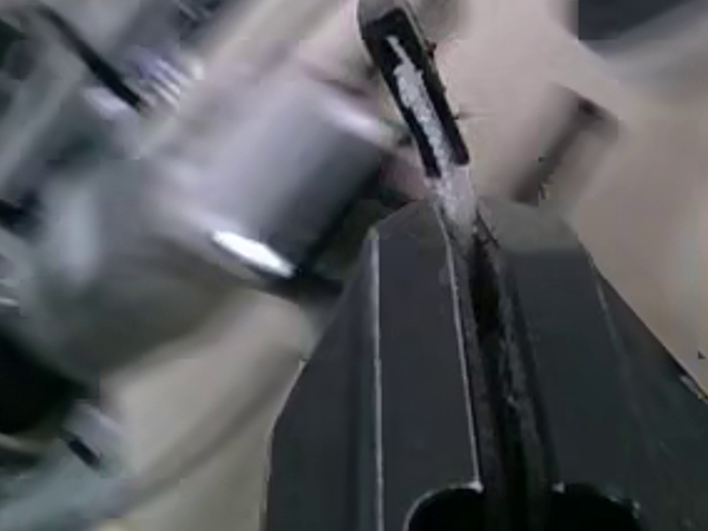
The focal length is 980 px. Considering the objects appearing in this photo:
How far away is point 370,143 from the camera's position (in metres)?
0.200

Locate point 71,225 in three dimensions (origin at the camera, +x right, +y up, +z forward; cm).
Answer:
(-9.5, 1.4, 33.0)

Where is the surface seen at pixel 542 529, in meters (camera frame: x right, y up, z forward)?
(0.012, -0.017, 0.063)

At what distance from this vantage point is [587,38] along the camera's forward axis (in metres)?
0.314

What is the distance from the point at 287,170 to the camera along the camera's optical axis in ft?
0.656

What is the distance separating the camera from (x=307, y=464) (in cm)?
6.6

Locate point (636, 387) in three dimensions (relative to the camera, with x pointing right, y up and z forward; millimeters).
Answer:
(20, -8, 68)

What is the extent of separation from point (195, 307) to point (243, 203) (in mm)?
129

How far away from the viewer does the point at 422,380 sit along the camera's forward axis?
68 millimetres

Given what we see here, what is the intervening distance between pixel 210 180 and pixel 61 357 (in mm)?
155

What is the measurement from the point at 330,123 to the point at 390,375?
0.136m

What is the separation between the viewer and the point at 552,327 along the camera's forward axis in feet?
0.232

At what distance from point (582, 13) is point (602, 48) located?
2.2cm

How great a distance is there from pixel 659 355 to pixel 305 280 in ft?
0.473

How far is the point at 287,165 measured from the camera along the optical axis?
0.200m

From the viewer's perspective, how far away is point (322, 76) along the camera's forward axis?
204 mm

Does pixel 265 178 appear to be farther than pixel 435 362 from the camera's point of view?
Yes

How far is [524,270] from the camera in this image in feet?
0.249
